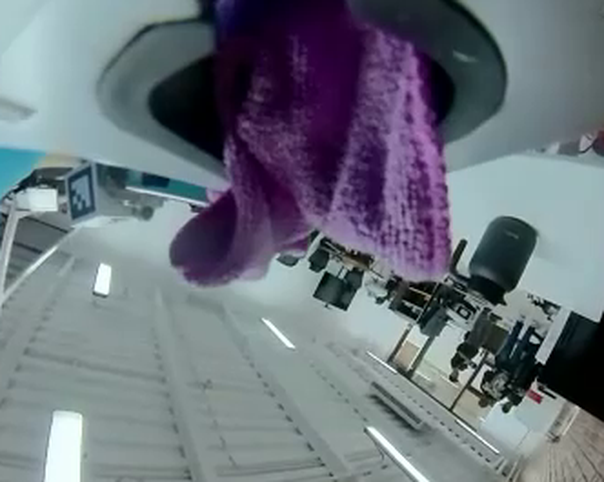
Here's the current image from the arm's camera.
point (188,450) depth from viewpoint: 1.7 meters.
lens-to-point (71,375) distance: 1.9 meters.
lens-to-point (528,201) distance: 0.5 meters.
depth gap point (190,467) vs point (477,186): 1.0 meters.
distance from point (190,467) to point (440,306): 4.0 meters.
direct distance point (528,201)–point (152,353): 3.7 meters.
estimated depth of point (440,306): 3.9 meters.
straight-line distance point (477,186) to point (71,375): 3.2 meters.
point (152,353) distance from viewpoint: 3.0 meters.
